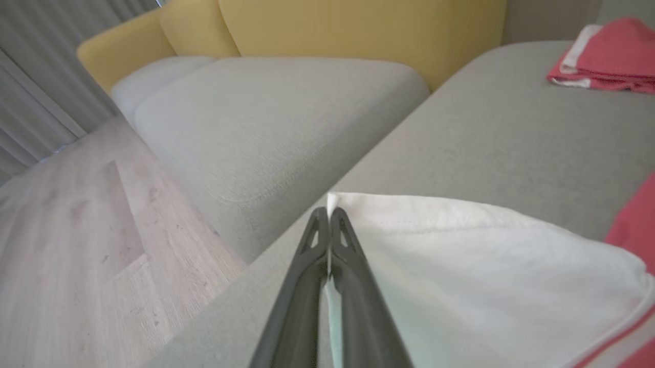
If I'm looking through this camera, how far away is pixel column 191, row 108 (centimeters)?

72.5

Depth-wise, which is further back, pixel column 219, row 128 or pixel column 573, row 188?

pixel column 219, row 128

How much depth separates pixel column 232, row 174 from pixel column 153, row 161 (centimeters)?

100.4

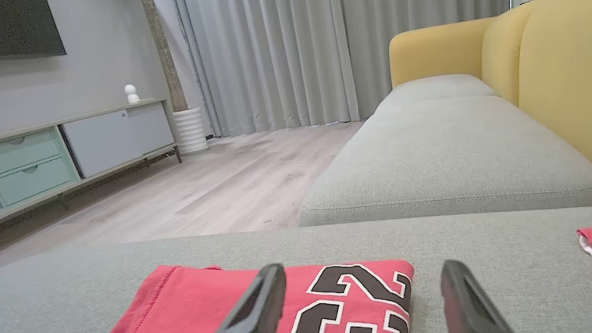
If I'm looking through this camera, how far away is pixel column 150, row 60 (centimeters)?

366.5

Depth-wise, which is further back, pixel column 222, row 300 or pixel column 170, row 213?

pixel column 170, row 213

How much depth separates pixel column 553, row 5 from pixel column 31, row 136 (centimeters)?

116.7

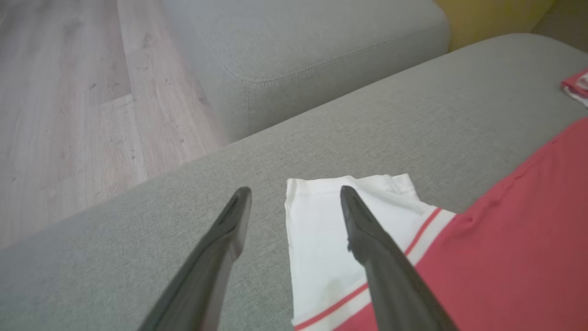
If I'm looking through this camera, how far away is pixel column 293, row 87 (centimeters)?

39.3

Depth-wise, which is further back, pixel column 256, row 104 or pixel column 152, row 154?

pixel column 152, row 154

How much depth separates pixel column 83, row 302 from pixel column 125, row 44 (centimeters)?

86.9

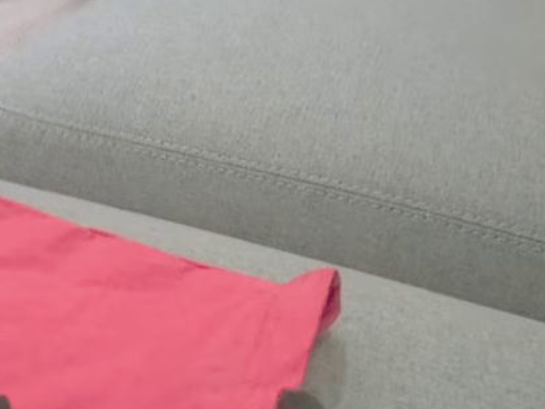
If I'm looking through this camera, how far away is pixel column 45, row 101 (centimeters)?

46.2

Depth-wise, which is further back, pixel column 36, row 154 or pixel column 65, row 404?

pixel column 36, row 154

How much depth separates pixel column 515, row 348 from pixel column 486, row 152 (centimeters)?

19.4

